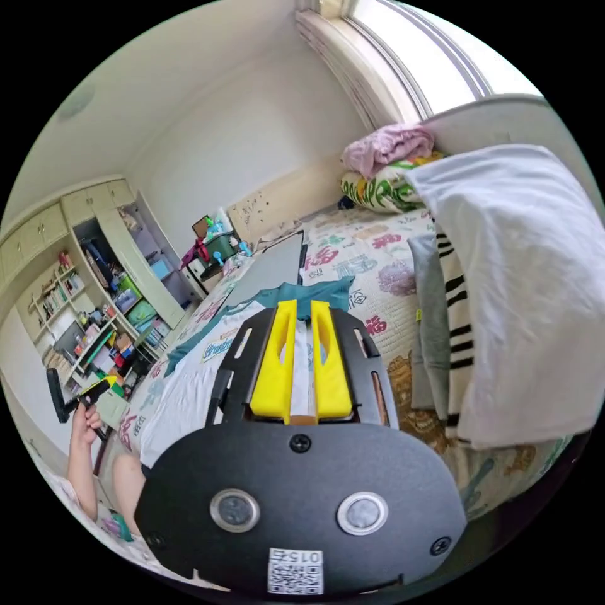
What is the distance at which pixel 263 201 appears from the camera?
309.3 centimetres

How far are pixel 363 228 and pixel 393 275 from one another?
3.013ft

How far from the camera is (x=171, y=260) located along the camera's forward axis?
153.83 inches

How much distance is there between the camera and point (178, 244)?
12.050 ft

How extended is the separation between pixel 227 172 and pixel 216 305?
3.07m

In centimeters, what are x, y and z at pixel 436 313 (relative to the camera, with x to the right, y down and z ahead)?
(36.8, 1.2, 40.2)

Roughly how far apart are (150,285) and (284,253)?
3.65 metres

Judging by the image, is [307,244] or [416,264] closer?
[416,264]

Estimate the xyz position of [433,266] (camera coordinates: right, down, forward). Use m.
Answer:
(0.451, -0.144, 0.497)

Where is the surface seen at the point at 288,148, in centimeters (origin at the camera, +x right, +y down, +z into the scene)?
(-20.8, -300.4, 256.4)

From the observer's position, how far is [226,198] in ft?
10.22

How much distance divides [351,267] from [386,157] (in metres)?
1.39

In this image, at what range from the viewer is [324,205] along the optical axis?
3.08 m

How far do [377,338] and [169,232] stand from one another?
498.6 cm

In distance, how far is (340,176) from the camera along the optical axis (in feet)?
9.09

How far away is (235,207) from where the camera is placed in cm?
316.5

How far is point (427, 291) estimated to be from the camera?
0.47 m

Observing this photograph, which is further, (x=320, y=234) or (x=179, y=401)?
(x=320, y=234)

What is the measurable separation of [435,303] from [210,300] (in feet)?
6.40

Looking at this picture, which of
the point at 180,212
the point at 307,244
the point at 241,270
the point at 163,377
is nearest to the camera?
the point at 163,377

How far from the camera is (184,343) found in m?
1.19

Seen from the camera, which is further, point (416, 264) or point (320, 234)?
point (320, 234)

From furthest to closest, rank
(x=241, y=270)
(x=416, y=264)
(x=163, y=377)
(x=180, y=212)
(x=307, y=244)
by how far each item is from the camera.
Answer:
(x=180, y=212) > (x=241, y=270) > (x=307, y=244) > (x=163, y=377) > (x=416, y=264)
